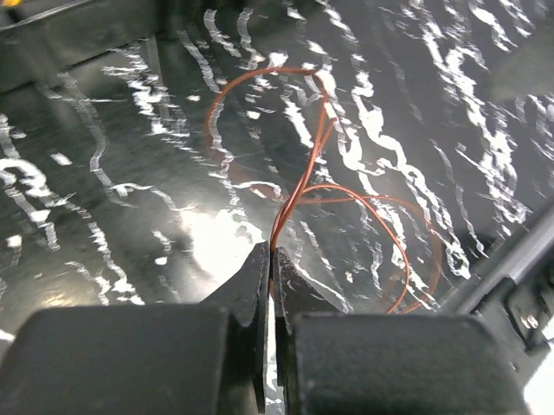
Query: Which is at a greater distance from the camera, the spot at pixel x=60, y=105 or the spot at pixel x=440, y=87? Return JSON.
Result: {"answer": "spot at pixel x=440, y=87"}
Query: which one closer to camera, the spot at pixel x=42, y=94 or the spot at pixel x=372, y=129? Return JSON.
Result: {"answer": "spot at pixel x=42, y=94"}
Query: Determine the distance from the spot at pixel x=440, y=87 to the spot at pixel x=42, y=94. Give it in metres. Round it. Return JSON.
Result: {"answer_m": 0.36}
Query: In this photo, does the spot at pixel x=396, y=111 lie less than 0.21 m from the point the shot was taken from? Return JSON.
Result: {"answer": false}
